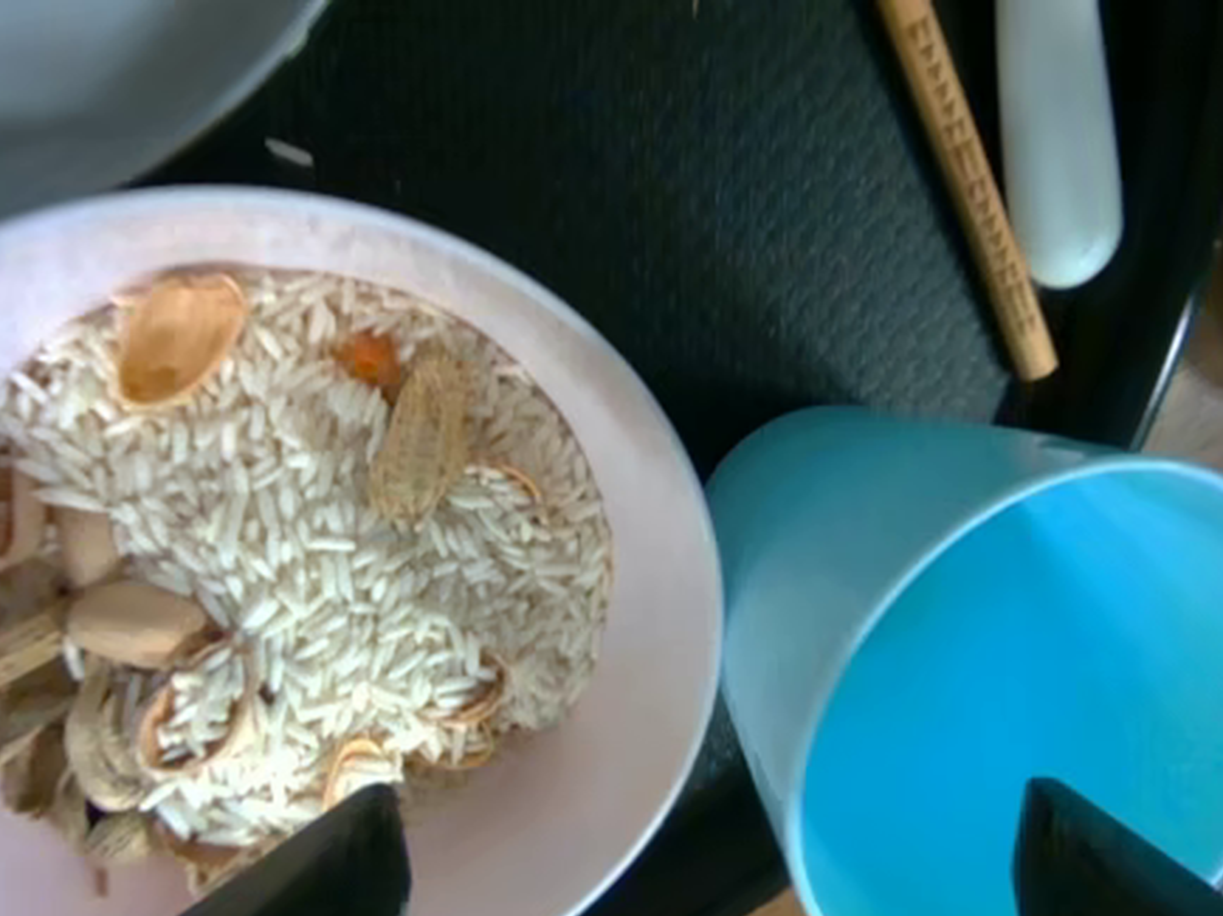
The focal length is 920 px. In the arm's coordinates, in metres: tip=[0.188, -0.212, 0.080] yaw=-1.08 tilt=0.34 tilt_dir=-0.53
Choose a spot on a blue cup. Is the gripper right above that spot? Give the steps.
Blue cup: at (1027, 601)
Spot straight below the gripper: (601, 595)
Gap right in the image ≈ 0.075 m
Gap up in the image ≈ -0.002 m
Image right, in the arm's axes = (cos(yaw), sin(yaw)) = (cos(-1.08), sin(-1.08)) = (0.471, -0.882)
Image up, in the arm's axes = (-sin(yaw), cos(yaw)) = (0.882, 0.471)
Move = gap right × image right + gap up × image up = 0.075 × (0.471, -0.882) + (-0.002) × (0.882, 0.471) = (0.034, -0.067) m
Target = tip + move = (0.188, -0.212) + (0.034, -0.067) = (0.222, -0.279) m
Distance to move = √(0.034² + (-0.067)²) = 0.075 m
Lined up (within 0.02 m)? 0.075 ≥ 0.02, so no
